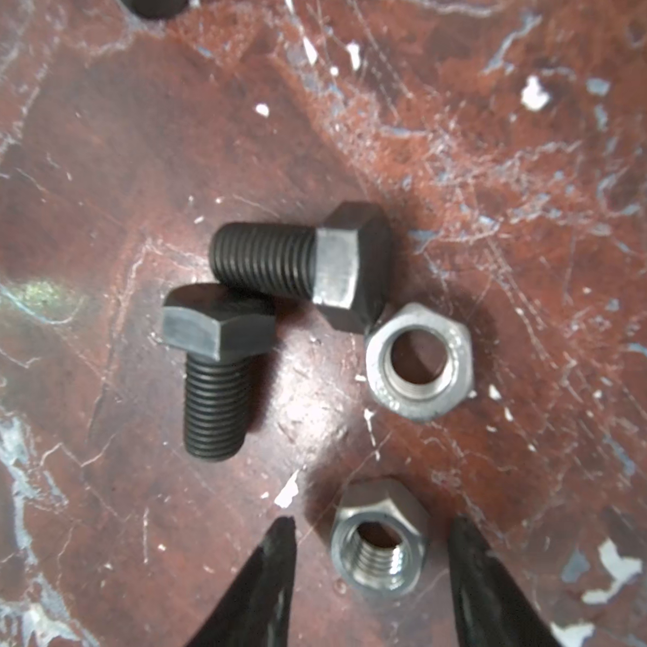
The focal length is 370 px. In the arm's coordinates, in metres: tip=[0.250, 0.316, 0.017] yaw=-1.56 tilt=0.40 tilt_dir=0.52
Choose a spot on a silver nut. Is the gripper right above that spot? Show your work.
Silver nut: pixel (417, 362)
Spot straight below the gripper: (363, 534)
Gap right in the image ≈ 0.012 m
Gap up in the image ≈ 0.041 m
Image right, in the arm's axes = (cos(yaw), sin(yaw)) = (cos(-1.56), sin(-1.56)) = (0.011, -1.000)
Image up, in the arm's axes = (-sin(yaw), cos(yaw)) = (1.000, 0.011)
Move = gap right * image right + gap up * image up = 0.012 * (0.011, -1.000) + 0.041 * (1.000, 0.011) = (0.041, -0.012) m
Goal = tip + move = (0.250, 0.316) + (0.041, -0.012) = (0.291, 0.304) m
Distance to move = sqrt(0.041^2 + (-0.012)^2) = 0.043 m
Lined up (within 0.02 m)? 0.043 >= 0.02, so no
